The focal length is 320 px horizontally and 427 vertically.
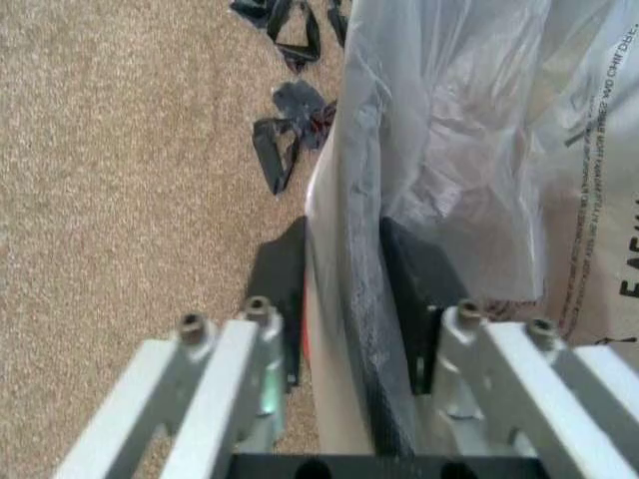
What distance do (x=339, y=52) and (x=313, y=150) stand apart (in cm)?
9.9

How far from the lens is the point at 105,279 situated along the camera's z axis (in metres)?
0.295

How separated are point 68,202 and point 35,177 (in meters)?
0.033

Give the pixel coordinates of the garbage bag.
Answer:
[449,149]

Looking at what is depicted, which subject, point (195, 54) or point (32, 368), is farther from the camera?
point (195, 54)

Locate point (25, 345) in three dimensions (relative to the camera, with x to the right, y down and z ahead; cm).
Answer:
(-25.0, 6.7, 27.5)

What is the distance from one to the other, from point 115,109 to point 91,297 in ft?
0.456

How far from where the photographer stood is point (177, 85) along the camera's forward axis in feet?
1.093

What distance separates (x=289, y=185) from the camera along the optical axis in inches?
13.54

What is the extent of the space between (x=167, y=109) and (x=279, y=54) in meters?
0.128

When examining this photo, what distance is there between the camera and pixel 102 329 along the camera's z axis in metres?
0.289

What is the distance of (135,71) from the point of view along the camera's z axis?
0.326 m

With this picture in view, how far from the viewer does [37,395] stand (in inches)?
10.69

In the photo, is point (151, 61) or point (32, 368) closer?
point (32, 368)

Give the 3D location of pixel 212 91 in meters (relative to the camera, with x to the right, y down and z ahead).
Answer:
(-0.110, -0.119, 0.340)

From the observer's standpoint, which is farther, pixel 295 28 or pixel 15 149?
pixel 295 28

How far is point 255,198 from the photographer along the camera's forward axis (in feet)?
1.100

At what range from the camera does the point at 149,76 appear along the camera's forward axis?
32.8 cm
